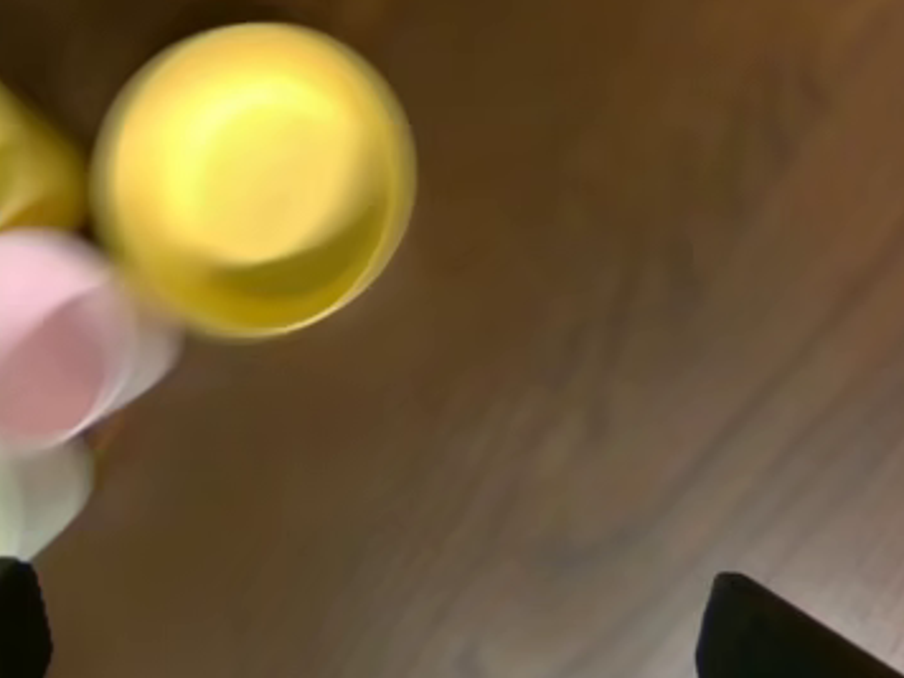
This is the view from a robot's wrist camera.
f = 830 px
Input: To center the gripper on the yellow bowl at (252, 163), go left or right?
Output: left
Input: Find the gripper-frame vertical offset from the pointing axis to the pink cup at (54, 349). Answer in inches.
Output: down: 2.3
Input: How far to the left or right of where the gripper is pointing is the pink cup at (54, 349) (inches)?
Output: left: 4.4
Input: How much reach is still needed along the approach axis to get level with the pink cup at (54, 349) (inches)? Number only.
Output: 7.7
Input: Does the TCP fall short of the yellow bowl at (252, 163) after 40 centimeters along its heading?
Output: No.
